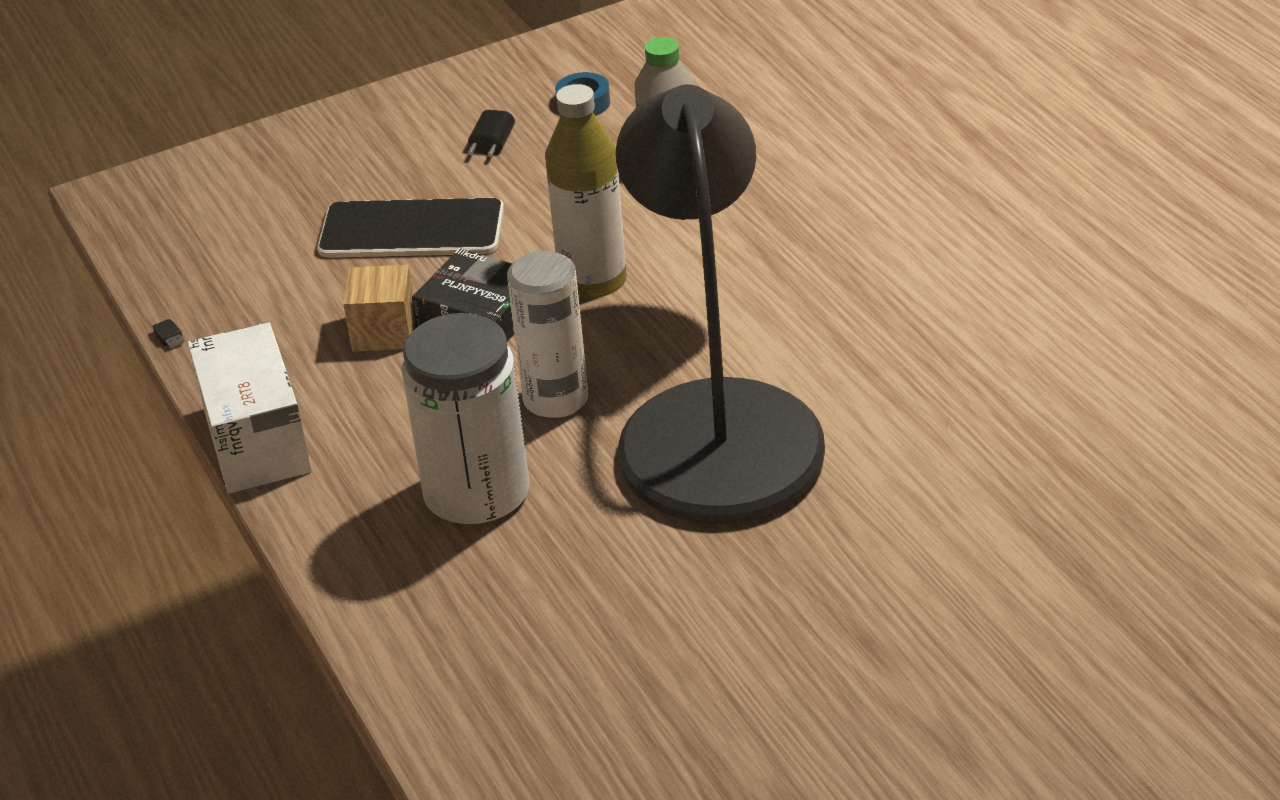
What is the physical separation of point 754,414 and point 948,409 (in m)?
0.155

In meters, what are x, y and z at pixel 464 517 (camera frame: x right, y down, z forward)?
(-0.133, 0.089, 1.688)

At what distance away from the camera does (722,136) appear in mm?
1722

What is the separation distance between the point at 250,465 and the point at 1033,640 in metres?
0.613

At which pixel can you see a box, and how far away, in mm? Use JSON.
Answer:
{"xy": [249, 407], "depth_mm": 1712}

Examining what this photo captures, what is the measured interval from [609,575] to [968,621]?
0.265 m

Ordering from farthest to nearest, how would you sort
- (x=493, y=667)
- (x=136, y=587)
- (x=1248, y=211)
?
(x=136, y=587) > (x=1248, y=211) > (x=493, y=667)

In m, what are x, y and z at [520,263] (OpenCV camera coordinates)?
(-0.092, -0.105, 1.725)

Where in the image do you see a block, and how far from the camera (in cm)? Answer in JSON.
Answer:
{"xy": [379, 307], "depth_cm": 184.0}

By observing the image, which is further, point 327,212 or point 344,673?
point 327,212

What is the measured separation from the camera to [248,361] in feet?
5.758

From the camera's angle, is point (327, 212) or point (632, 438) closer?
point (632, 438)

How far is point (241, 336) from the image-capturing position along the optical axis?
70.07 inches

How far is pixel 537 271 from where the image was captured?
1.716 meters

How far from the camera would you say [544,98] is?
84.64 inches

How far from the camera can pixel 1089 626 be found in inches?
62.20

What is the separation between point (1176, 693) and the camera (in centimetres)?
152.7

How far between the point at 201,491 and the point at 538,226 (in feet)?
4.017

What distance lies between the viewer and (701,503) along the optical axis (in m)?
1.676
